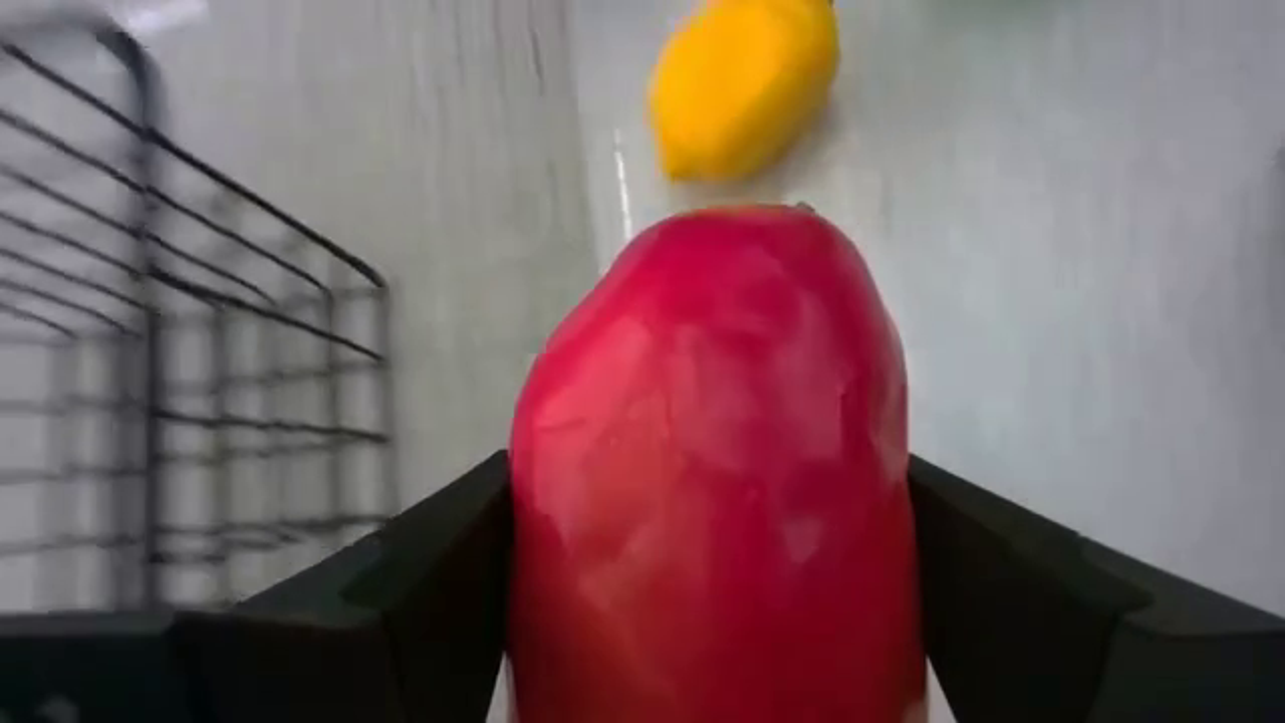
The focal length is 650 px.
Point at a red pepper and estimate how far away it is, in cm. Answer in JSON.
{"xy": [715, 483], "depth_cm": 7.9}
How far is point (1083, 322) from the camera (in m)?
0.197
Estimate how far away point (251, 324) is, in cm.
25.9
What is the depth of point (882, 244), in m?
0.212
